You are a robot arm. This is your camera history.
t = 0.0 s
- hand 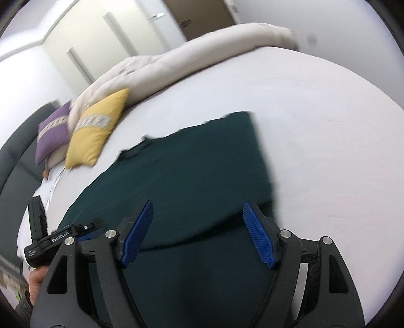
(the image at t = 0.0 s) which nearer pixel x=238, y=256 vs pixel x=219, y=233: pixel x=238, y=256
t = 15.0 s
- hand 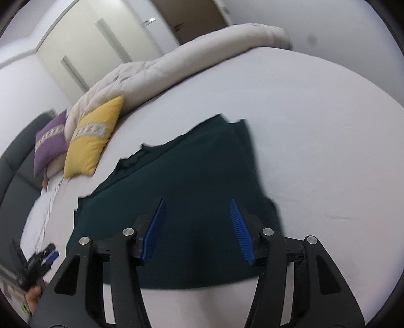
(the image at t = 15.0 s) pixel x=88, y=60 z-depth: 149 cm
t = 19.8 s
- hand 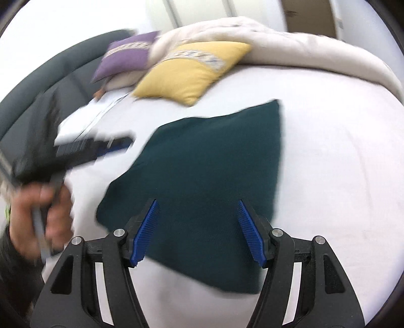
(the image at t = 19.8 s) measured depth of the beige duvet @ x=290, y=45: 34 cm
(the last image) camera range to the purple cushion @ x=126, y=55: 72 cm
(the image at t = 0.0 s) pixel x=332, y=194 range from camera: 14 cm
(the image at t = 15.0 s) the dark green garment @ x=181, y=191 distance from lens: 22 cm
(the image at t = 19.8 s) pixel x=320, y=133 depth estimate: 21 cm
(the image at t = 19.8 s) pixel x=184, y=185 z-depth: 19 cm
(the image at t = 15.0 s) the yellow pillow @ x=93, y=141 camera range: 46 cm
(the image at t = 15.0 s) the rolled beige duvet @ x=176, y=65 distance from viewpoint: 49 cm
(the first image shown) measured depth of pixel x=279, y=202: 17 cm
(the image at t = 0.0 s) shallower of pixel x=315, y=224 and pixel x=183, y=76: pixel x=315, y=224
